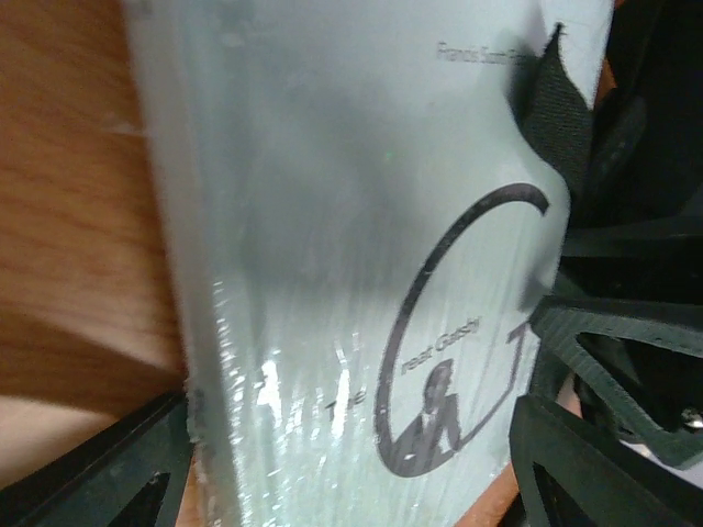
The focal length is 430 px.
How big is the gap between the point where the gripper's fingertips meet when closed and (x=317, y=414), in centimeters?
1.0

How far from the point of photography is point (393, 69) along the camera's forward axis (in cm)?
8.3

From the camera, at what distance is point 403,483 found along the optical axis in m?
0.14

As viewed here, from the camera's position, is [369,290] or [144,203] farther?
[369,290]

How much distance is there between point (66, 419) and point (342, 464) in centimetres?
6.7

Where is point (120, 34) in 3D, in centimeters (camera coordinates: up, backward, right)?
(3.6, -6.6, -3.5)

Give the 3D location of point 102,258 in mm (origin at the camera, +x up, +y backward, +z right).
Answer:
(1, -75, -43)

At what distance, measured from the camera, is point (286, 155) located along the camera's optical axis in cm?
7.4

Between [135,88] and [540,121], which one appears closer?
[135,88]

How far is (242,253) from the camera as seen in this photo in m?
0.07

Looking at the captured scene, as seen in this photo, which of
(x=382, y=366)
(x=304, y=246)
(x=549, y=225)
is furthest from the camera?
(x=549, y=225)

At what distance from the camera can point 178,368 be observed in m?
0.09

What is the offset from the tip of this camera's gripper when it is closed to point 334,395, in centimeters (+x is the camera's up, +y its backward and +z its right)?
(0.3, -0.9, -0.4)

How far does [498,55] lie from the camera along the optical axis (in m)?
0.10

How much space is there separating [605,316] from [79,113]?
0.16 meters

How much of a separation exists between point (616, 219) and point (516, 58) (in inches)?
6.11

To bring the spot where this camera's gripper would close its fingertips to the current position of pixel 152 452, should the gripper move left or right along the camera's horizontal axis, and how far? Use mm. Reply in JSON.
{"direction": "left", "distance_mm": 36}

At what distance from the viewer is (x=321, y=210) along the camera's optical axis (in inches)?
3.25

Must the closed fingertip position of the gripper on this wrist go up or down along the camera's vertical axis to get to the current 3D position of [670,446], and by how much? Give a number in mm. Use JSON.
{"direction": "down", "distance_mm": 33}

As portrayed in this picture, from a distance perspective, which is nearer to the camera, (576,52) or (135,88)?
(135,88)

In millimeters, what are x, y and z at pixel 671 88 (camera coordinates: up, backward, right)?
(88, -210, 160)

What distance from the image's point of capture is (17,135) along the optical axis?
2.45 inches

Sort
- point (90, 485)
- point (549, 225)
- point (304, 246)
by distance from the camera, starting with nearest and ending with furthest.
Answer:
point (90, 485)
point (304, 246)
point (549, 225)

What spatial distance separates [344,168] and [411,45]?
0.092ft

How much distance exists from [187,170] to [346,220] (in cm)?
3.3

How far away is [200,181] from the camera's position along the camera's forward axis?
67mm
